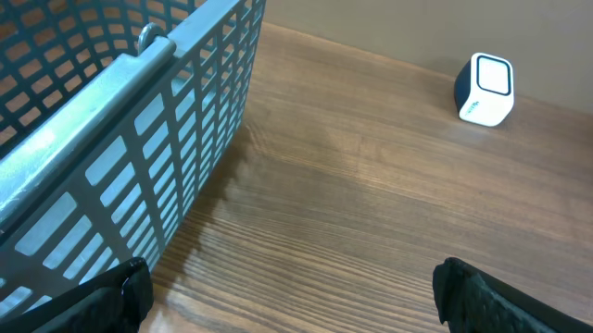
How far apart are the jaw tips and the basket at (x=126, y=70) in meters? Round it.
Answer:
0.12
